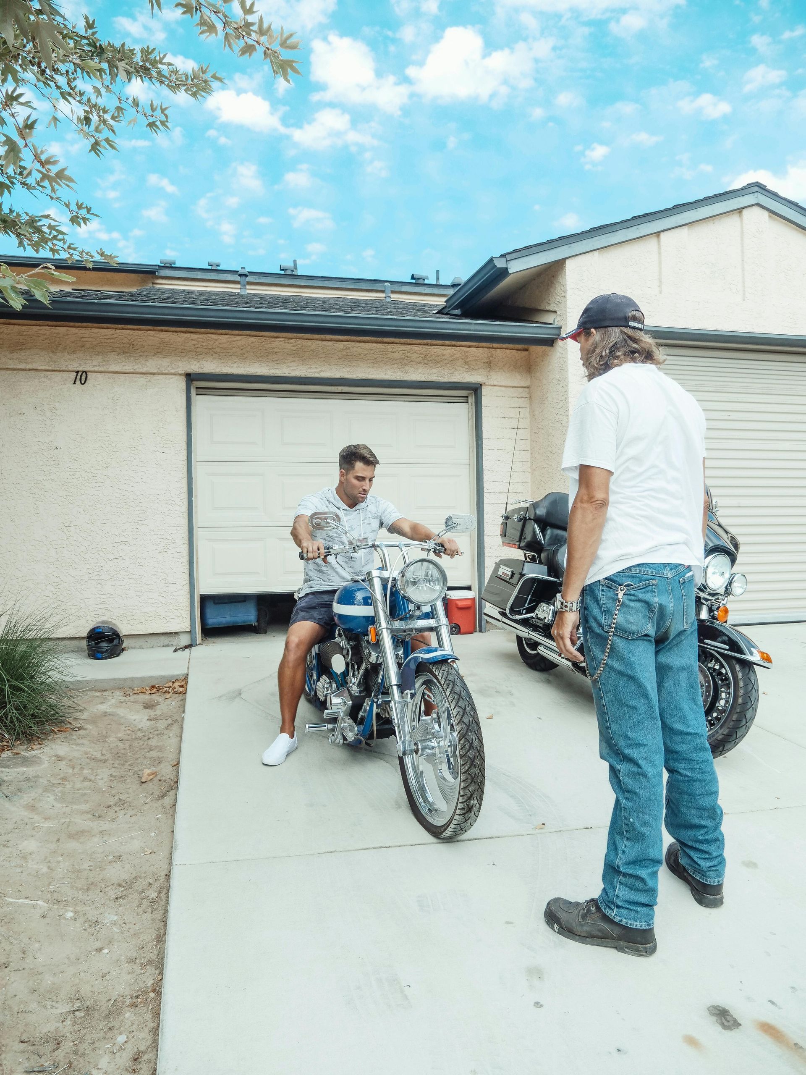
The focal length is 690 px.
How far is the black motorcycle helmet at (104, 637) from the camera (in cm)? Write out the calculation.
Endpoints: (104, 620), (104, 659)
Real size: about 30.4 cm
Size in pixels = 659 - 620 = 39 px
Distance = focal length * real size / size in pixels = 690 * 30.4 / 39 = 537.8 cm
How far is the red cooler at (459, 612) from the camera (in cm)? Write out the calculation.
Endpoints: (461, 589), (461, 633)
Real size: about 36.8 cm
Size in pixels = 633 - 589 = 44 px
Distance = focal length * real size / size in pixels = 690 * 36.8 / 44 = 577.1 cm
